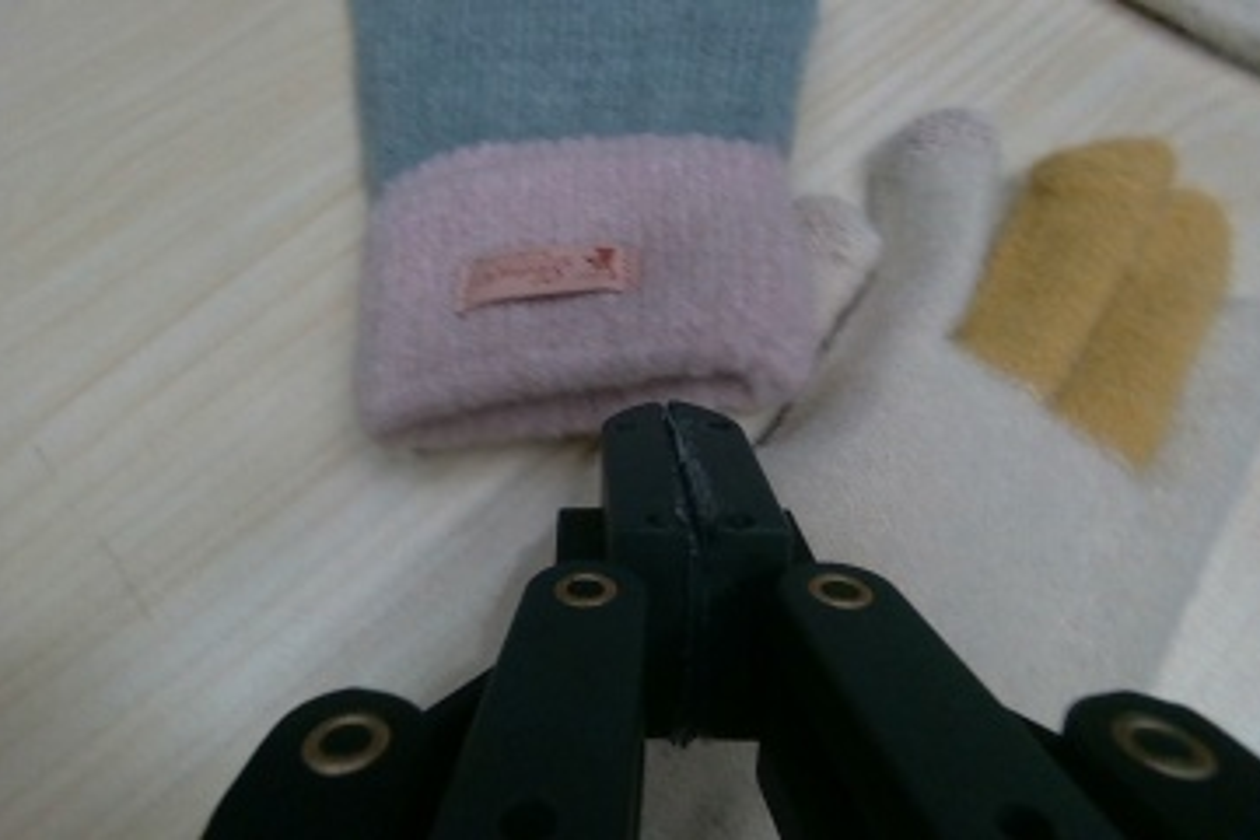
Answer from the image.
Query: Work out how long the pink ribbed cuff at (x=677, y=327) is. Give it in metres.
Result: Best guess, 0.079 m.
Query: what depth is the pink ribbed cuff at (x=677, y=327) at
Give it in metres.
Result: Roughly 0.122 m.
